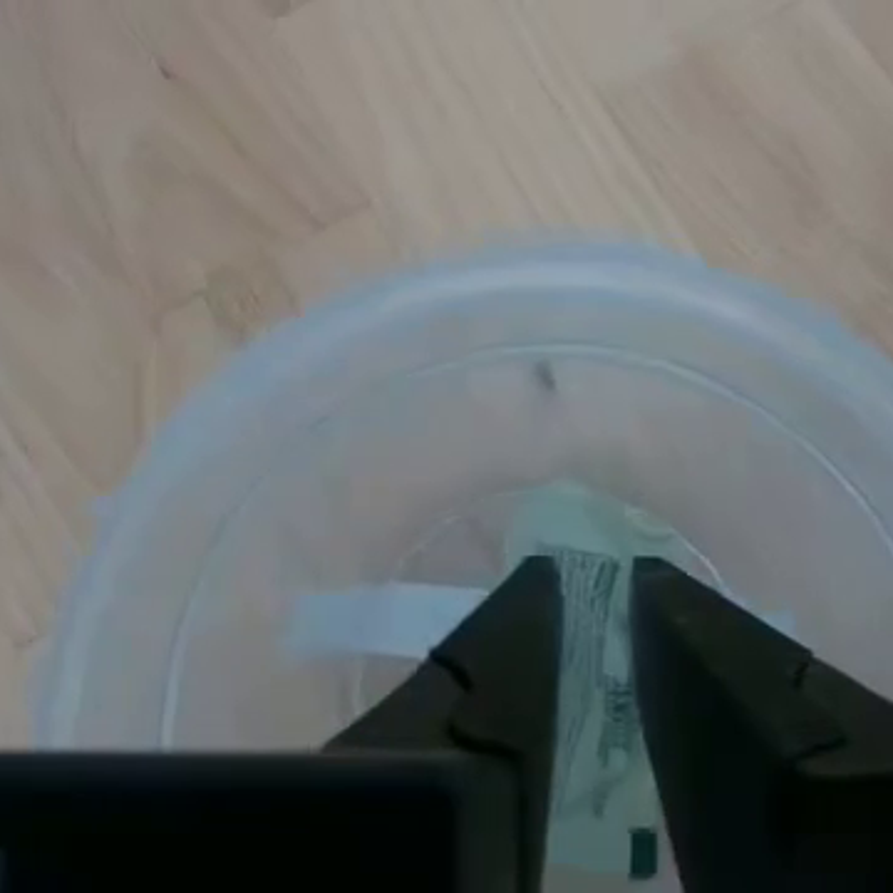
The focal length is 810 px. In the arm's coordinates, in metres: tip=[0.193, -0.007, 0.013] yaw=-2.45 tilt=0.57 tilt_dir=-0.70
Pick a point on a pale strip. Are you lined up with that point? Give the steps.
Pale strip: at (365, 616)
Going straight down, the gripper lands at: (591, 592)
Offset right in the picture ≈ -0.039 m
Offset up in the picture ≈ -0.004 m
Picture right, in the arm's axes = (cos(yaw), sin(yaw)) = (cos(-2.45), sin(-2.45)) = (-0.770, -0.638)
Picture up, in the arm's axes = (-sin(yaw), cos(yaw)) = (0.638, -0.770)
Move = offset right * picture right + offset up * picture up = -0.039 * (-0.770, -0.638) + (-0.004) * (0.638, -0.770) = (0.027, 0.028) m
Goal = tip + move = (0.193, -0.007) + (0.027, 0.028) = (0.220, 0.021) m
Distance to move = sqrt(0.027^2 + 0.028^2) = 0.039 m
Lined up (within 0.02 m)? 0.039 >= 0.02, so no
